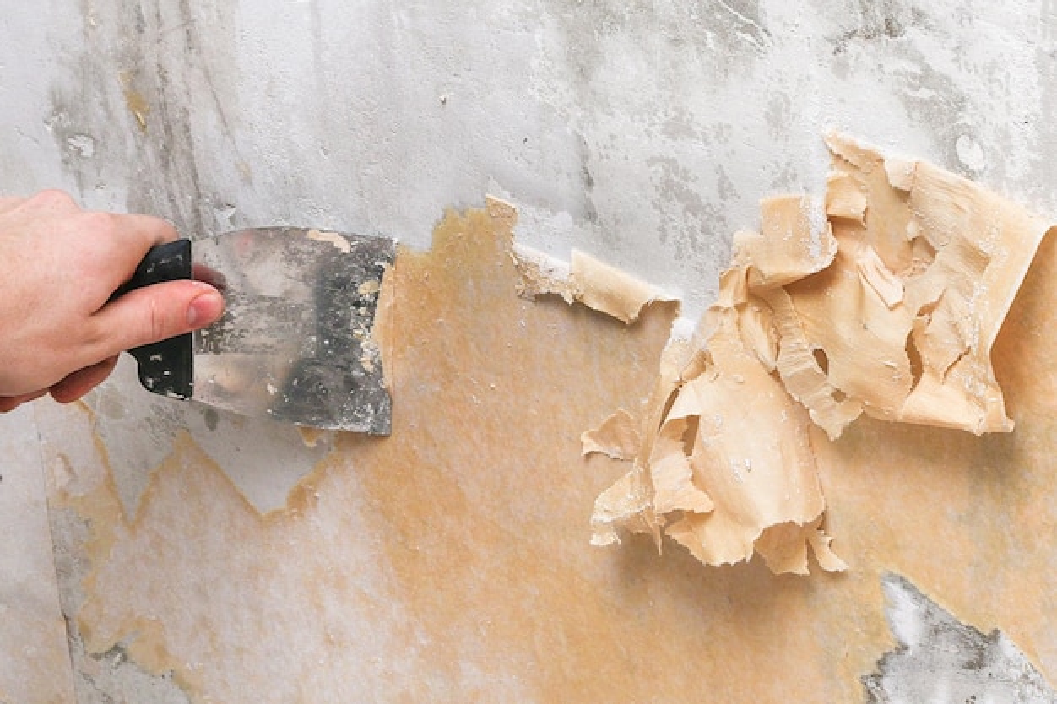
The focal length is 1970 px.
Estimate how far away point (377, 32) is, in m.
1.05
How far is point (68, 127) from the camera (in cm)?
119.8
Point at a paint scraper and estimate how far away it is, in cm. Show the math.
Position in the image: (277, 326)
Endpoints: (119, 292), (379, 350)
Size in pixels = √((379 - 119)² + (350 - 292)²) = 266 px
True size ≈ 14.7 cm
Distance from the camera = focal length × true size / size in pixels = 1970 × 14.7 / 266 = 108.9 cm
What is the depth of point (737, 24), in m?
0.93
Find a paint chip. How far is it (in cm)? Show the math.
Position in the image: (819, 355)
Endpoints: (603, 544), (988, 193)
Size in pixels = √((988 - 603)² + (544 - 193)²) = 521 px
True size ≈ 24.7 cm
Distance from the camera = focal length × true size / size in pixels = 1970 × 24.7 / 521 = 93.4 cm
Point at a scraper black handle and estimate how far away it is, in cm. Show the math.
Position in the image: (173, 350)
Endpoints: (161, 245), (168, 395)
Size in pixels = √((168 - 161)² + (395 - 245)²) = 150 px
True size ≈ 8.2 cm
Distance from the camera = focal length × true size / size in pixels = 1970 × 8.2 / 150 = 107.7 cm
